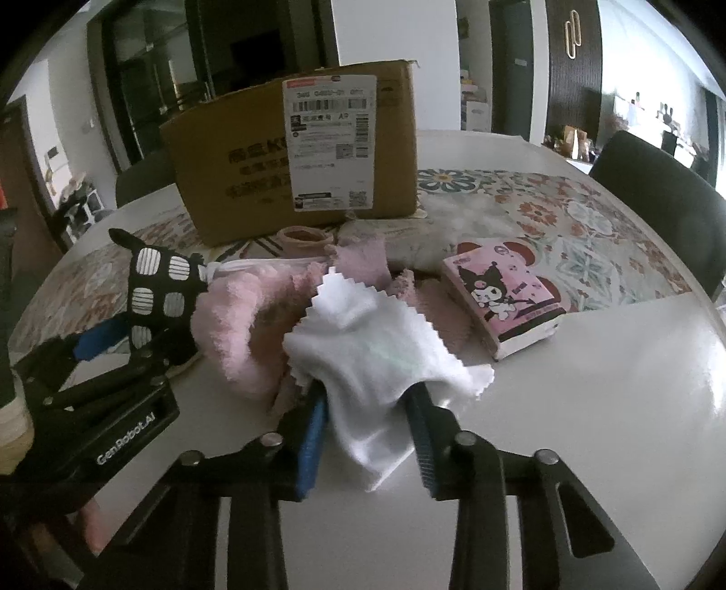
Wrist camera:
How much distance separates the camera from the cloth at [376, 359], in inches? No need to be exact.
4 in
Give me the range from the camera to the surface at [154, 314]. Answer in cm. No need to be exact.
14 cm
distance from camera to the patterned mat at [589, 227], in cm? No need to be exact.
24 cm
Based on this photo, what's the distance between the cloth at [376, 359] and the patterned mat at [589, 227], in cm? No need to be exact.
32 cm
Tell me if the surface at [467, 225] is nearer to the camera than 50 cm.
yes
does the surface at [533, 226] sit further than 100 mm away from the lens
yes
